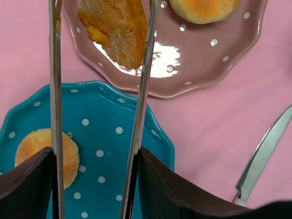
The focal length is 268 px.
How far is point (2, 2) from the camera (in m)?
0.280
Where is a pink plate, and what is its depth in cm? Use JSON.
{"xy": [229, 51], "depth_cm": 26.1}
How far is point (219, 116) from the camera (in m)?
0.279
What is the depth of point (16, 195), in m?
0.087
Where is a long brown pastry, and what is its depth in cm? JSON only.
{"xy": [110, 14], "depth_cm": 24.8}
